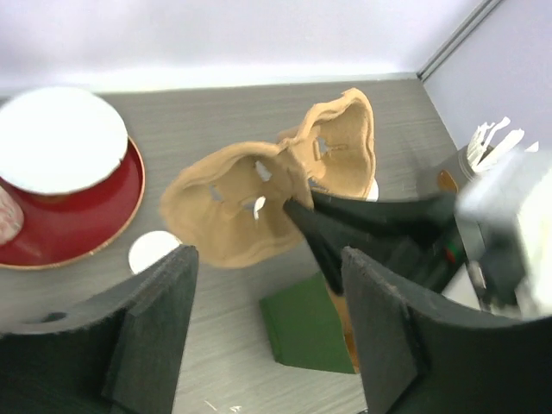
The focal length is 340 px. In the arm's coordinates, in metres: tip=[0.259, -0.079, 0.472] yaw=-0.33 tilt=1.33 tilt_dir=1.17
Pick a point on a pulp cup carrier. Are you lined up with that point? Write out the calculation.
Pulp cup carrier: at (233, 207)
Spot straight below the gripper: (192, 336)
Error right in the image: about 0.002 m
Error up in the image: about 0.077 m
Image right, in the arm's axes = (cos(yaw), sin(yaw)) = (cos(-0.33), sin(-0.33)) = (0.946, -0.324)
Image up, in the arm's axes = (-sin(yaw), cos(yaw)) = (0.324, 0.946)
Move = error right * image right + error up * image up = 0.002 * (0.946, -0.324) + 0.077 * (0.324, 0.946) = (0.027, 0.072) m
Goal = tip + move = (0.259, -0.079) + (0.027, 0.072) = (0.286, -0.007) m
Distance to move = sqrt(0.027^2 + 0.072^2) = 0.077 m
Lined up (within 0.02 m)? 0.077 >= 0.02, so no
